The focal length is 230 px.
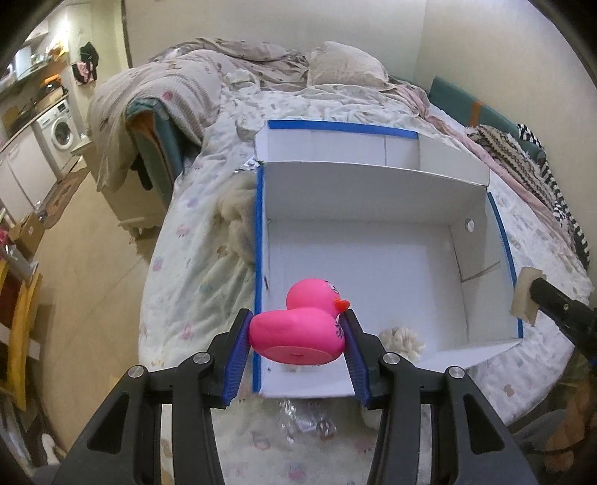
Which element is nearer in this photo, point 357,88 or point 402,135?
point 402,135

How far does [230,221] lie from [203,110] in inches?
16.25

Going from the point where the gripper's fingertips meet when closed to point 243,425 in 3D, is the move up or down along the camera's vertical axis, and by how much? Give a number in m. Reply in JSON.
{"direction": "down", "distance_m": 0.171}

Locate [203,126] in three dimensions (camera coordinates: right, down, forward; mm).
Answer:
(-235, -322, 483)

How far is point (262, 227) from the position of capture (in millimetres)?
215

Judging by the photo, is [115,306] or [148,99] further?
[115,306]

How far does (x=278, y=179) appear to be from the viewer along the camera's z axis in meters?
0.254

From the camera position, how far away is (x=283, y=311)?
0.321ft

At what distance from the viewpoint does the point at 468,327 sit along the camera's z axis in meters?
0.289

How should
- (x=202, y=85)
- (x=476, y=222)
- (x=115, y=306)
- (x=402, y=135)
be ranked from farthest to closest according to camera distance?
(x=115, y=306), (x=202, y=85), (x=402, y=135), (x=476, y=222)

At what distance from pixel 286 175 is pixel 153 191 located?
690mm

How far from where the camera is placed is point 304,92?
0.839 meters

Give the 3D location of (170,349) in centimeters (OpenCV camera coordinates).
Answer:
(-17.1, 13.0, 26.0)

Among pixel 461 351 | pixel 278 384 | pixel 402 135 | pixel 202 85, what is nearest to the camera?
pixel 278 384

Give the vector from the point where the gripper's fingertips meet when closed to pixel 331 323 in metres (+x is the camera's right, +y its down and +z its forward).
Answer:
(0.015, -0.004, -0.034)

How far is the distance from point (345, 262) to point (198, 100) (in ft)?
1.719

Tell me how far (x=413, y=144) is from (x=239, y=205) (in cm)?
40.7

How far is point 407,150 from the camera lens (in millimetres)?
434

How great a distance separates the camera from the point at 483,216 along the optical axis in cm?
26.2

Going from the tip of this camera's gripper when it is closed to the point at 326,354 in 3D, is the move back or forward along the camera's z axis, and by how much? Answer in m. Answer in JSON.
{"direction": "back", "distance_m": 0.037}

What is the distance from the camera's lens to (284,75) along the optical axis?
3.299ft

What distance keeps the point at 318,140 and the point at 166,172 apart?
13.57 inches

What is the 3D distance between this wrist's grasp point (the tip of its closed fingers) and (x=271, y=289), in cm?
17.8

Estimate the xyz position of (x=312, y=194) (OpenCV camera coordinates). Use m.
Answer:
(0.021, -0.075, 0.285)

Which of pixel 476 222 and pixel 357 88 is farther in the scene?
pixel 357 88

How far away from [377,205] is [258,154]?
17.7 centimetres

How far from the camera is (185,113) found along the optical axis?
40.4cm
